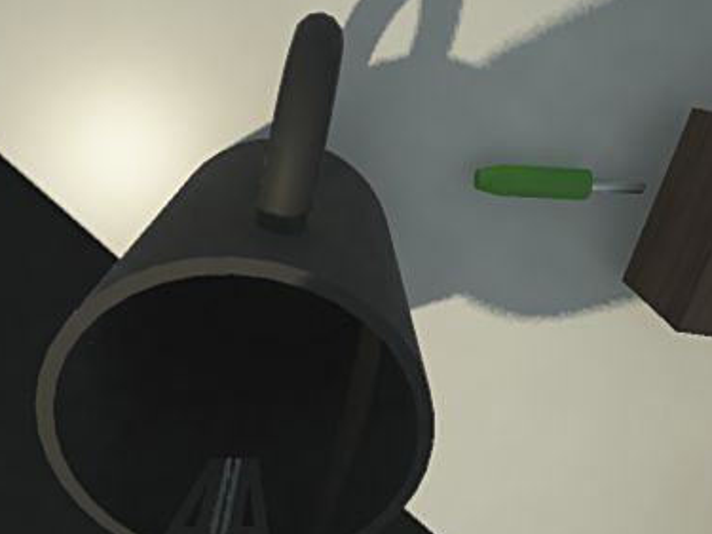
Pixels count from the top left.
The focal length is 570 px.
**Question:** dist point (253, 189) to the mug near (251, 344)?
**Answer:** approximately 8.3 centimeters

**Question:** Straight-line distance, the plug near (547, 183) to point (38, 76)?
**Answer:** approximately 15.3 centimeters

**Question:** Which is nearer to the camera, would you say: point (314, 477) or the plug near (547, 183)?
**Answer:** point (314, 477)

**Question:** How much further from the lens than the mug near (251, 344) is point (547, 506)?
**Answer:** approximately 4.8 centimeters

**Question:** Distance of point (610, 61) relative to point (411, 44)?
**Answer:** approximately 5.8 centimeters

